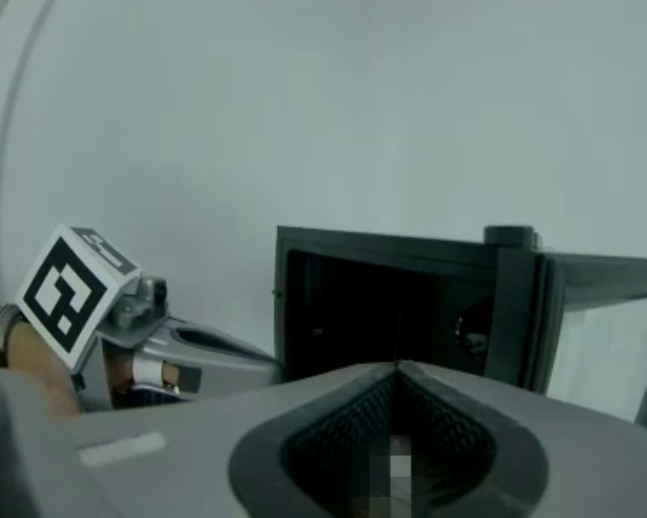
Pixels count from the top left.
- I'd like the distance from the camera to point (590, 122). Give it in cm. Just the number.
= 31.1
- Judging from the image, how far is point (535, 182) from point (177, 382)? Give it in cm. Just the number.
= 65.2
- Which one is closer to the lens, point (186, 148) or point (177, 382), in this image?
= point (177, 382)
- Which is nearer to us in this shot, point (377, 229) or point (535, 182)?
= point (535, 182)
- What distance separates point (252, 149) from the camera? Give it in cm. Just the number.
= 68.1
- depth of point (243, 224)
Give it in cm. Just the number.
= 70.2
